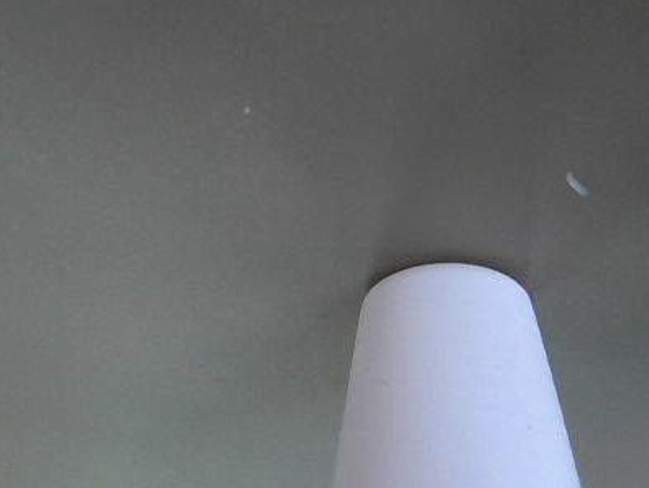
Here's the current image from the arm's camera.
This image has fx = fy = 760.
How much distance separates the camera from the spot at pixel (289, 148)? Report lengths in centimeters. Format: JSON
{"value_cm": 20.4}
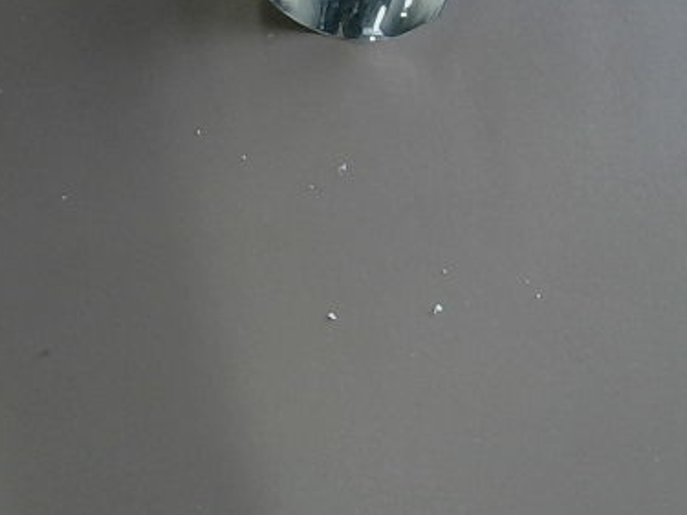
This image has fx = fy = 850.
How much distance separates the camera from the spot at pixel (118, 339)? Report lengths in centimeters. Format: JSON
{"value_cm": 32.0}
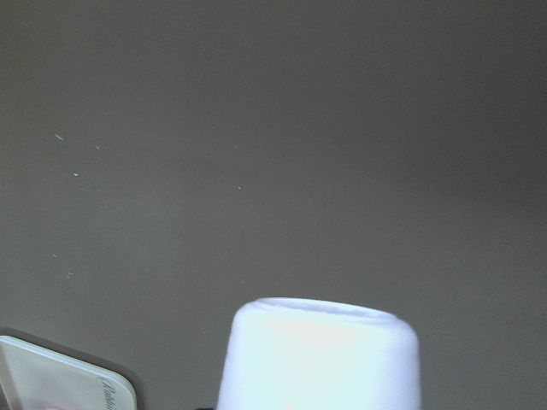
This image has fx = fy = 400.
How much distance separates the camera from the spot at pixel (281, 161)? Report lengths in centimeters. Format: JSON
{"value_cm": 30.7}
